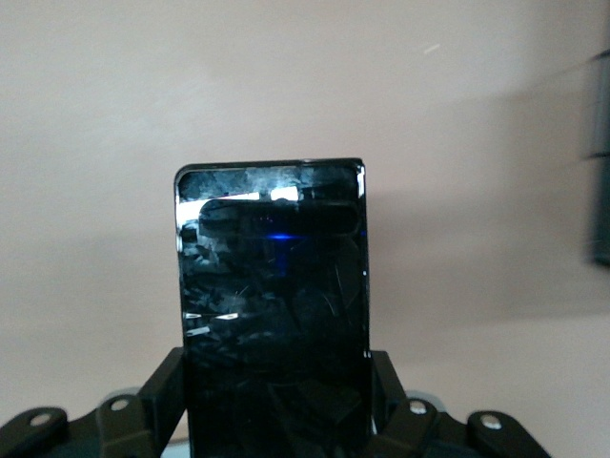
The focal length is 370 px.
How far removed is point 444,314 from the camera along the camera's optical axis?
1.183 ft

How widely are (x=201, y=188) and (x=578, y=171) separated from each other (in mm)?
358

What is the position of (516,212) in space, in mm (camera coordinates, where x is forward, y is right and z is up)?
(346, 197, 17)

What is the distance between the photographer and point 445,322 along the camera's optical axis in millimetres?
362

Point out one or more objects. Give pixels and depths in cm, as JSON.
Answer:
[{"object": "long slim black phone", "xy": [271, 306], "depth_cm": 14.7}]

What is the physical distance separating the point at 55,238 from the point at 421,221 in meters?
0.33

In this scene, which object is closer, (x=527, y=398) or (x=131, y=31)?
(x=131, y=31)

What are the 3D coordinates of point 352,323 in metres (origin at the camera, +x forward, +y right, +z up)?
(0.148, 0.018, -0.037)

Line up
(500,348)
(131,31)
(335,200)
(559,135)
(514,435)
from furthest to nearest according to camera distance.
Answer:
(500,348) > (559,135) > (131,31) > (335,200) > (514,435)

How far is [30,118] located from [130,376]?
0.809ft

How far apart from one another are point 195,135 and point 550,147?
322 millimetres

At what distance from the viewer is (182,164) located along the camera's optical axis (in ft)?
1.06

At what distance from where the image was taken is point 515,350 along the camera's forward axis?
1.220 feet

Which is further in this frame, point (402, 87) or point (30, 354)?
point (30, 354)

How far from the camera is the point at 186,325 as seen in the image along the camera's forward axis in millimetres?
146

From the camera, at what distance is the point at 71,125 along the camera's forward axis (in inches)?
12.24

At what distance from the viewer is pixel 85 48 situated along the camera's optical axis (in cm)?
30.1

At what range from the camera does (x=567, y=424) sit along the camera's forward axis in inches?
15.38
